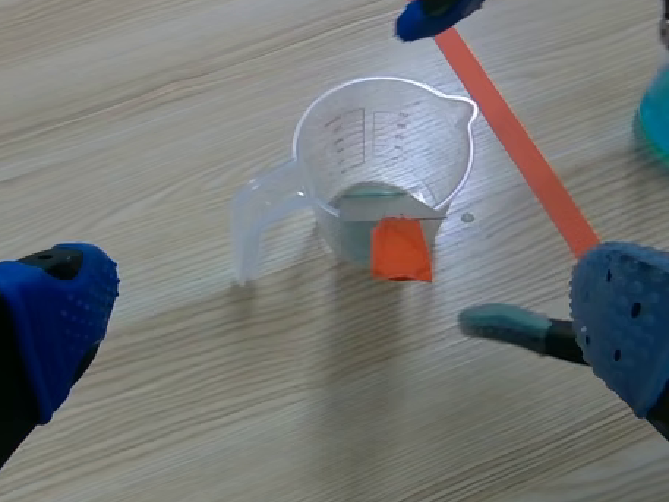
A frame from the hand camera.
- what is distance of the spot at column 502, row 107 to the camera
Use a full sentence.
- Looking through the camera, the spot at column 502, row 107 is about 41.5 cm away.
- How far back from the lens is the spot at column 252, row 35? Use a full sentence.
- Along the camera's viewing axis, the spot at column 252, row 35 is 45.3 cm out.
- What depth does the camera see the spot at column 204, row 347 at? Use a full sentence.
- In this image, the depth of the spot at column 204, row 347 is roughly 34.5 cm.
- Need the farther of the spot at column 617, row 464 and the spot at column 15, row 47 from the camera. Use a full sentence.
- Of the pair the spot at column 617, row 464 and the spot at column 15, row 47, the one farther out is the spot at column 15, row 47.
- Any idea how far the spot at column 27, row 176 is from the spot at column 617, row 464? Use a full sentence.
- The segment joining the spot at column 27, row 176 and the spot at column 617, row 464 has a length of 41.7 cm.
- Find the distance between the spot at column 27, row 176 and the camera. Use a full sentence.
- From where the picture was taken, the spot at column 27, row 176 is about 40.1 cm away.
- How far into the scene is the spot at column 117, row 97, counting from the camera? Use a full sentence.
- The photo places the spot at column 117, row 97 at a depth of 43.0 cm.
